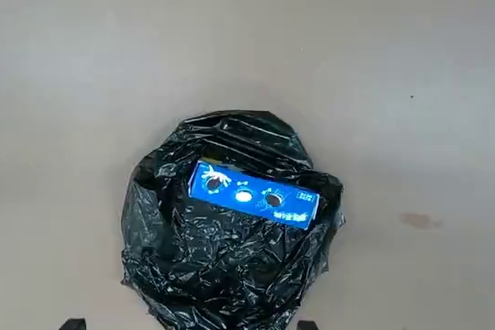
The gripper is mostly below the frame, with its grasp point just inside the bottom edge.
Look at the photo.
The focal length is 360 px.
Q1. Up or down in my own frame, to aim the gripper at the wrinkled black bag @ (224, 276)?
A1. down

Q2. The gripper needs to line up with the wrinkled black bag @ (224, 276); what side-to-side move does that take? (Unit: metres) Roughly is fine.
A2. 0.02 metres to the right

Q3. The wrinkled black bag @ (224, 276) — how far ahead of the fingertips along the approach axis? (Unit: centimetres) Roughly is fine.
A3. 42 centimetres

